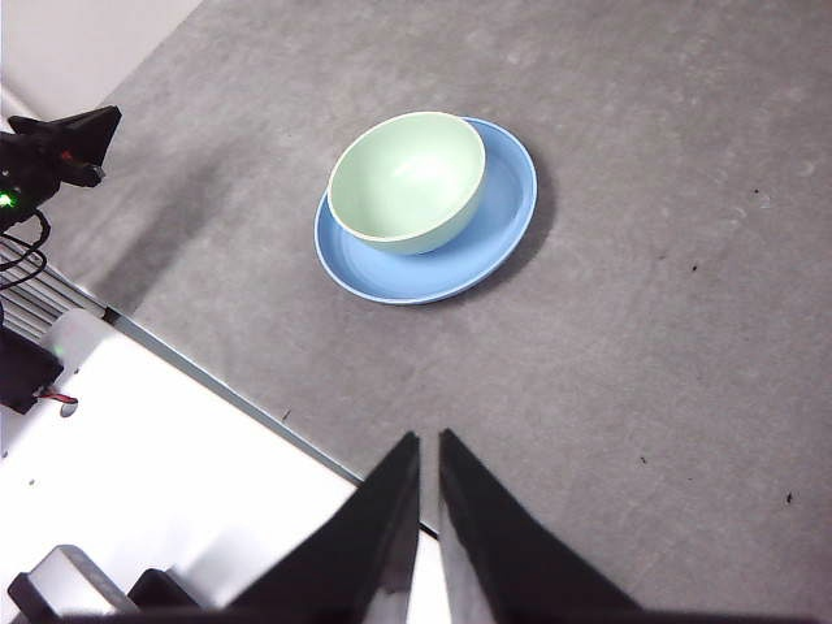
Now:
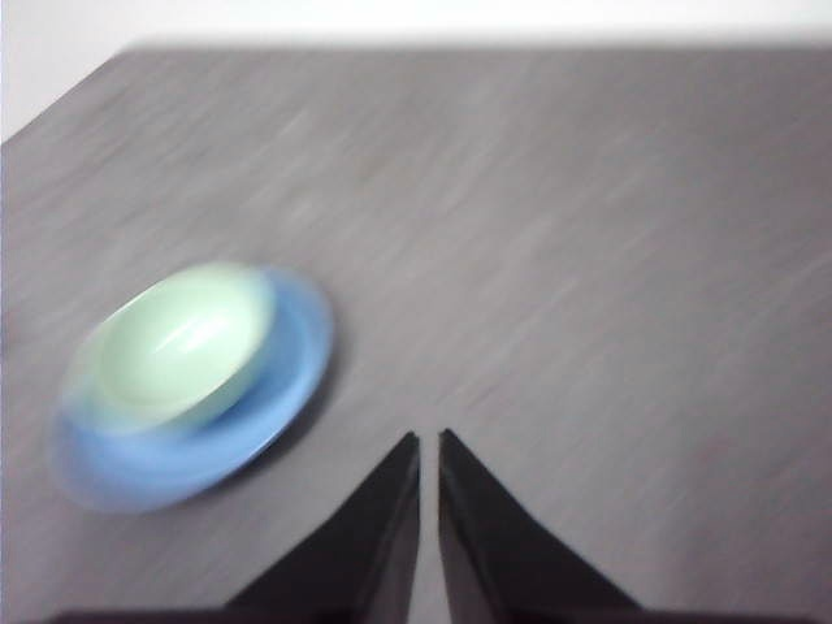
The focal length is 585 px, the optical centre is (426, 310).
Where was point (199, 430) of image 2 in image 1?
[420, 259]
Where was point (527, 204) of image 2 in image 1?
[776, 59]
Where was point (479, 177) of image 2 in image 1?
[722, 23]
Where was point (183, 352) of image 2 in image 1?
[407, 188]
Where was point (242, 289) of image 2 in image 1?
[467, 131]
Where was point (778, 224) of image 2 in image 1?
out of view
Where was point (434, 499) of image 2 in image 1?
[634, 349]
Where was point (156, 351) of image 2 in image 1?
[384, 184]
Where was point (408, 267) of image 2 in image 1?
[629, 121]
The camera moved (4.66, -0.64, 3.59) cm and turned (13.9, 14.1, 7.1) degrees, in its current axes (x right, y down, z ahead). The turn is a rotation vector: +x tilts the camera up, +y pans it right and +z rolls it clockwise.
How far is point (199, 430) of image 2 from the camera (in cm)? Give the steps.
In image 1: (420, 259)
Lens distortion: small
Without the rotation = (420, 259) rotated by (-13.9, -14.1, -7.1) degrees = (274, 413)
Parallax in x = 274 − 199 = 75 px
Pixels from centre = 274 − 426 = -152 px
Depth = (focal length × move right − pixels from centre × move ahead) ÷ parallax = (585 × 4.66 − (-152) × 3.59) ÷ 75 = (2726.1 − (-545.68)) ÷ 75 = 3271.78 ÷ 75 = 43.6 cm
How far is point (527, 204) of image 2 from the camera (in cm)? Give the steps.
In image 1: (776, 59)
Lens distortion: small
Without the rotation = (776, 59) rotated by (-13.9, -14.1, -7.1) degrees = (566, 204)
Parallax in x = 566 − 527 = 39 px
Pixels from centre = 566 − 426 = 140 px
Depth = (focal length × move right − pixels from centre × move ahead) ÷ parallax = (585 × 4.66 − 140 × 3.59) ÷ 39 = (2726.1 − 502.6) ÷ 39 = 2223.5 ÷ 39 = 57.0 cm
